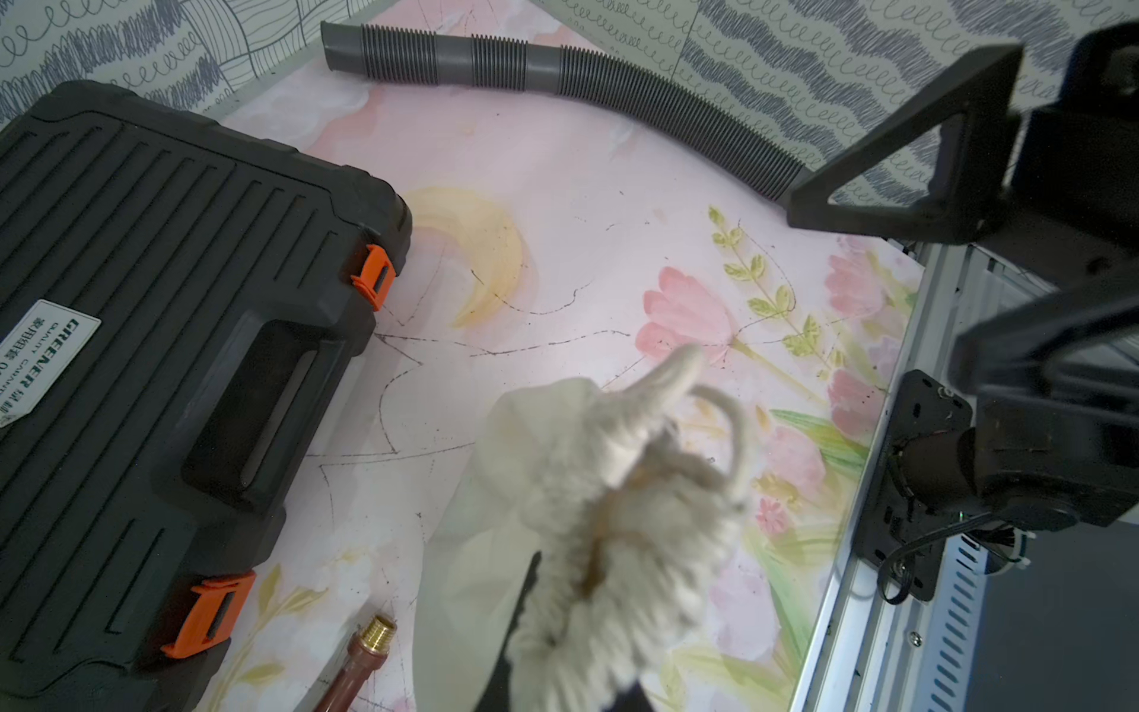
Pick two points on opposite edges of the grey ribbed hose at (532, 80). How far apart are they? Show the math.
Real span ≈ 49.1 cm
Opposite edges: (346, 25), (795, 159)
Apparent span = √((795 − 346)² + (159 − 25)²) = 469 px
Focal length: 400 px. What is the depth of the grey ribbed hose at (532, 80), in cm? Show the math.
Distance from the camera = focal length × real span / apparent span = 400 × 49.1 / 469 = 41.9 cm
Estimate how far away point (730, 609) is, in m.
0.326
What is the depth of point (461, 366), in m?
0.358
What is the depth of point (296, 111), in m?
0.419
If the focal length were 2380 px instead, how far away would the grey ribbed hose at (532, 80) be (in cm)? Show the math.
Distance from the camera = focal length × real span / apparent span = 2380 × 49.1 / 469 = 249.2 cm
